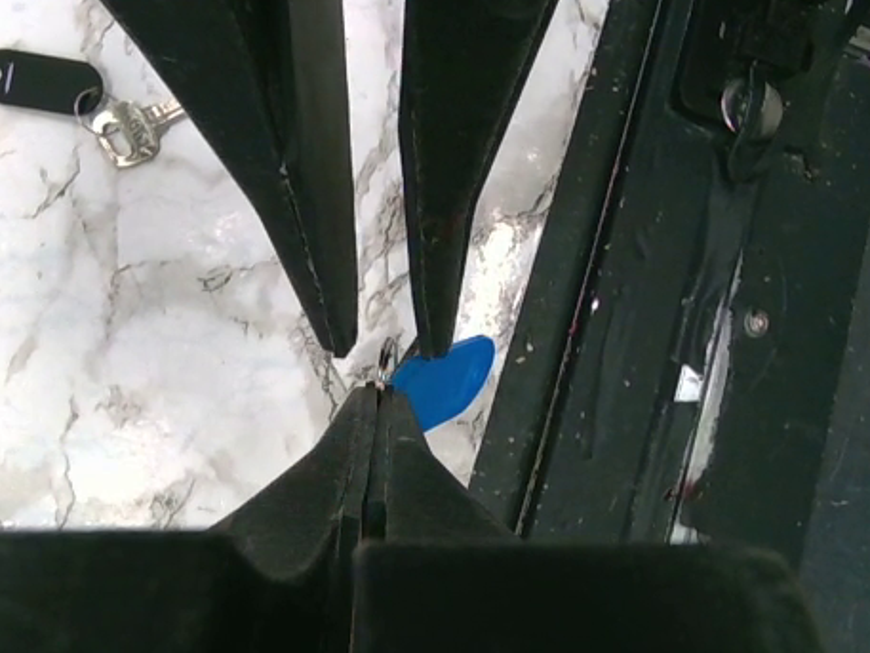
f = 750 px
Horizontally, the black tag is offset from the gripper to the left.
In the pointing direction, the distance still to close between the jaws and the black tag is 17 centimetres.
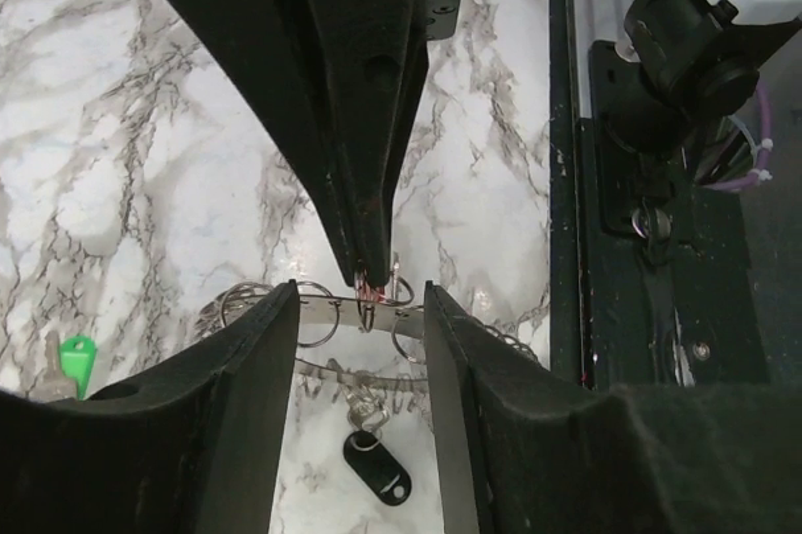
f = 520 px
Horizontally, the green-capped key at x=78, y=352 is offset from the gripper to the left.
In the pointing direction, the distance still to close between the jaws and the silver key at x=54, y=386 is 5 centimetres.
